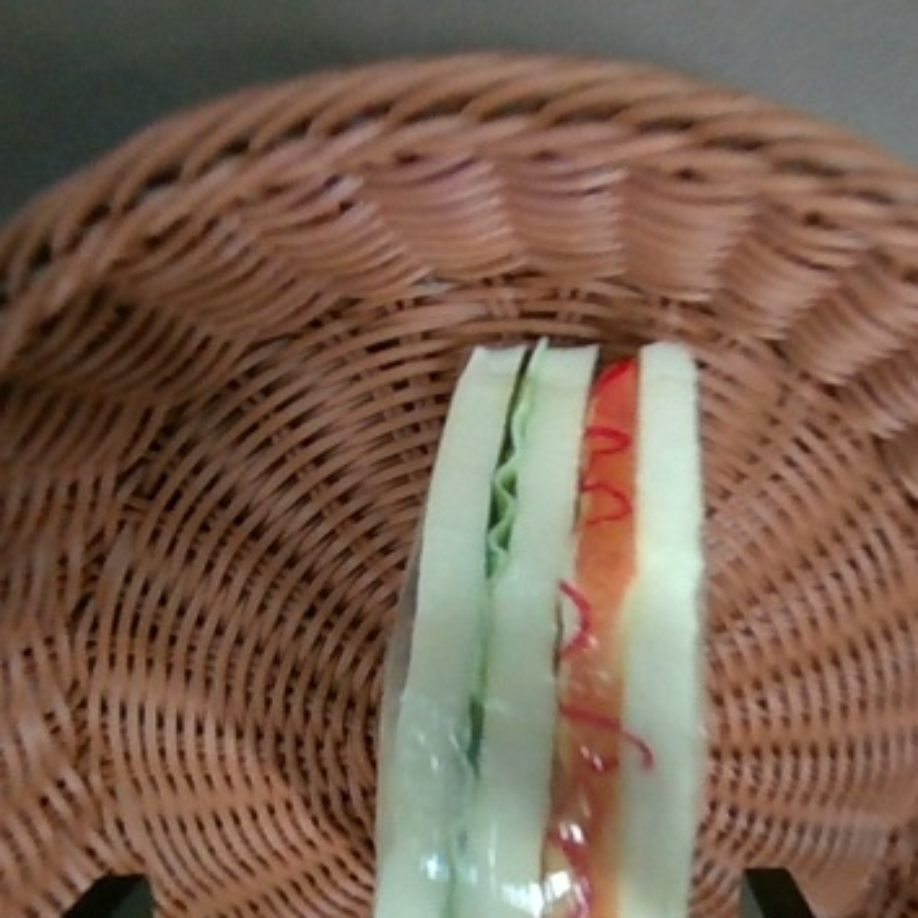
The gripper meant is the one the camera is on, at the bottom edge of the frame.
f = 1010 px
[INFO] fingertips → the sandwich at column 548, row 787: 2.3 centimeters.
